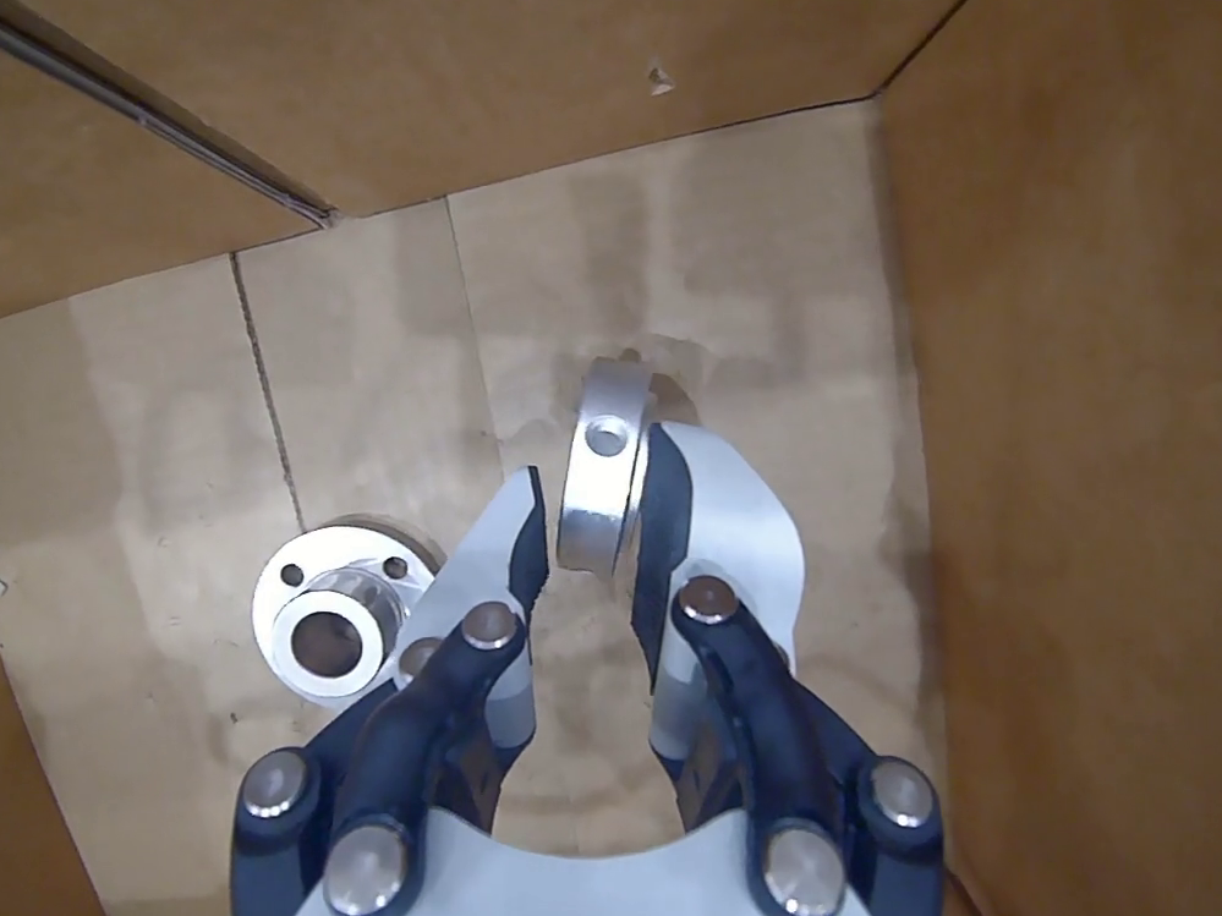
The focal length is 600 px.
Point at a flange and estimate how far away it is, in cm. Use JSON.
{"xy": [334, 629], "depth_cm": 16.2}
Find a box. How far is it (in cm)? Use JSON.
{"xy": [1129, 406], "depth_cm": 9.4}
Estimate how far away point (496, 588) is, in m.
0.094
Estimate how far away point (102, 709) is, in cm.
18.1
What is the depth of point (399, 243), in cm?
16.1
